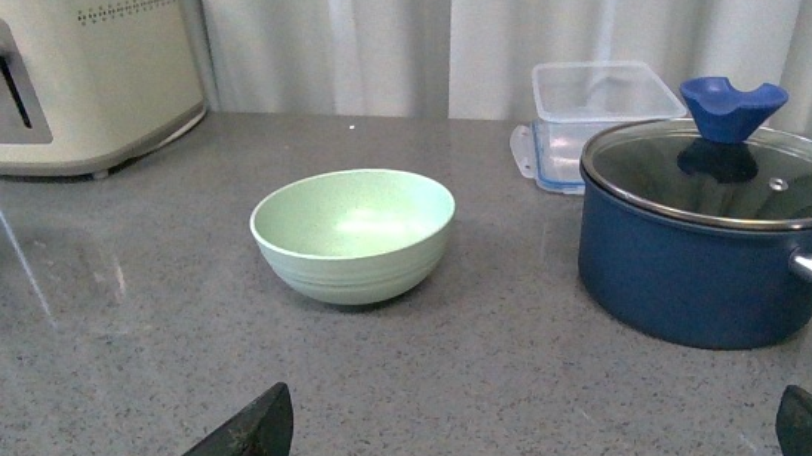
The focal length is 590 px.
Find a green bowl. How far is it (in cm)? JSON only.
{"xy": [353, 237], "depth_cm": 44.5}
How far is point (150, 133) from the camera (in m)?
0.634
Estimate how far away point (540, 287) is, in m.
0.411
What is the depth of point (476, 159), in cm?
62.7
